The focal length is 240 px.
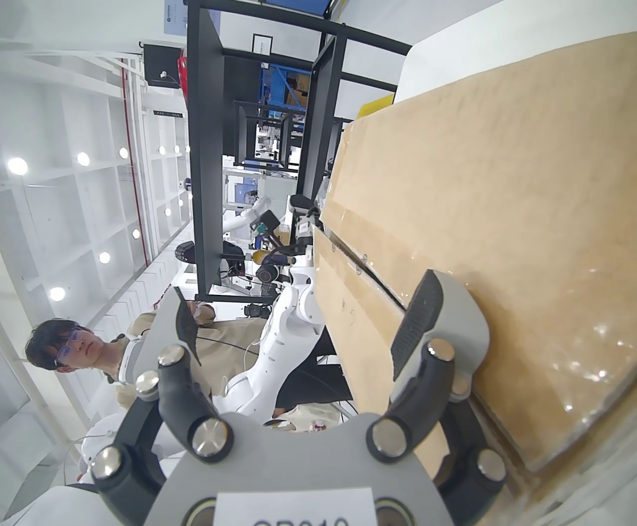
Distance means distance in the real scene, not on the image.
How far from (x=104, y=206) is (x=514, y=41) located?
5.652 m

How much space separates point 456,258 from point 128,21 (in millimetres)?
4779

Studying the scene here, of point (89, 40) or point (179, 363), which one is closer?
point (179, 363)

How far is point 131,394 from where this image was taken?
80.6cm

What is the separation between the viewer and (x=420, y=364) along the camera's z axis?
0.073m

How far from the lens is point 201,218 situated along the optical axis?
686 millimetres

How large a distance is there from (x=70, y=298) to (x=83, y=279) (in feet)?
1.241

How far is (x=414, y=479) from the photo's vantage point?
0.165 ft

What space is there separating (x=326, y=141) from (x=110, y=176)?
213.82 inches

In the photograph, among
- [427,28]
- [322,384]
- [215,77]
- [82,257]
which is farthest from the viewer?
[82,257]

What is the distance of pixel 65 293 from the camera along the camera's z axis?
330.3 centimetres

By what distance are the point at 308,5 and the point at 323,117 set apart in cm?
411.9

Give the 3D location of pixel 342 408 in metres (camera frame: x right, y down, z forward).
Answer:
(0.163, 0.875, 1.422)

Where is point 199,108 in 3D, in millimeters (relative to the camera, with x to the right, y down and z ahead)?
(-291, -383, 581)

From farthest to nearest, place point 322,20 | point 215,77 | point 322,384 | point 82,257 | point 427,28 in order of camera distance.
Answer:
point 82,257 > point 427,28 > point 322,384 > point 215,77 > point 322,20

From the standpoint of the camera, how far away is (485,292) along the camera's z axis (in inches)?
3.55

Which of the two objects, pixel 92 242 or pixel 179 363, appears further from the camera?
pixel 92 242

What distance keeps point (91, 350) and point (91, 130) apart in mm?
4878

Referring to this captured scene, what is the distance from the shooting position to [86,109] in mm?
3562

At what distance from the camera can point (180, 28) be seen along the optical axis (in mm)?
2862

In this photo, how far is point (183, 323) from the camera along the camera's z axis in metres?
0.096

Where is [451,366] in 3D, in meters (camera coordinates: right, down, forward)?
(0.041, 0.032, 0.072)
